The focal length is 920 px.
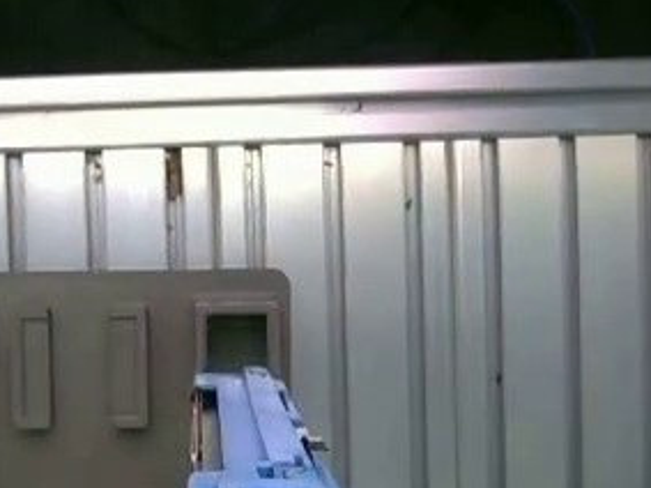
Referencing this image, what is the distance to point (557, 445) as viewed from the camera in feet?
1.585

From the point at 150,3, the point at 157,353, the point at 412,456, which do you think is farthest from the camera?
the point at 150,3

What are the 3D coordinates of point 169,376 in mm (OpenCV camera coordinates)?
(-77, 65, 446)

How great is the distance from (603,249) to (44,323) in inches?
11.16

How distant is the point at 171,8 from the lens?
1284mm

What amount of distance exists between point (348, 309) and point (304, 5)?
92.0 cm

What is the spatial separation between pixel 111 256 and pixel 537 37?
3.378 ft

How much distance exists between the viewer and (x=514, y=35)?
1.341 meters

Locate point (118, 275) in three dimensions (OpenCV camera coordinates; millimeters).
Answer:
(-102, 15, 443)

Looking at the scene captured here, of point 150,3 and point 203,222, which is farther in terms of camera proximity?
point 150,3

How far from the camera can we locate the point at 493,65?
475mm

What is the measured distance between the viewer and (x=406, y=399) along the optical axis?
1.551 ft

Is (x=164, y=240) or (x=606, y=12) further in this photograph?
(x=606, y=12)

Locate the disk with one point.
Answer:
[267, 459]

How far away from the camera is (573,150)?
1.588 feet

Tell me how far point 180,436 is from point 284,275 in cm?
9.5

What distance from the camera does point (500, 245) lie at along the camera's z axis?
0.479 metres

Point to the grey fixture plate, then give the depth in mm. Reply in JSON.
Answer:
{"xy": [54, 445], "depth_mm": 439}

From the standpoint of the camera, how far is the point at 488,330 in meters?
0.479
